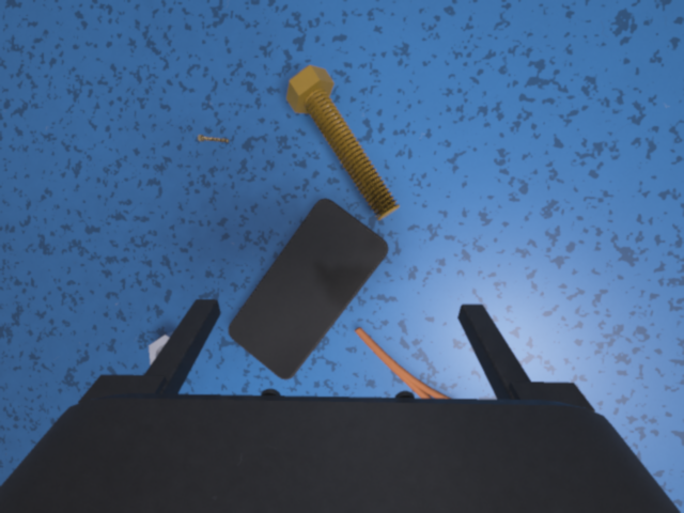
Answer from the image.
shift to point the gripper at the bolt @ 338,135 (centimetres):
0.2 left and 5.7 up
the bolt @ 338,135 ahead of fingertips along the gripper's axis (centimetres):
12.4
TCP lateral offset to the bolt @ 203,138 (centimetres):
11.5 left
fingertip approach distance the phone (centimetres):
9.2
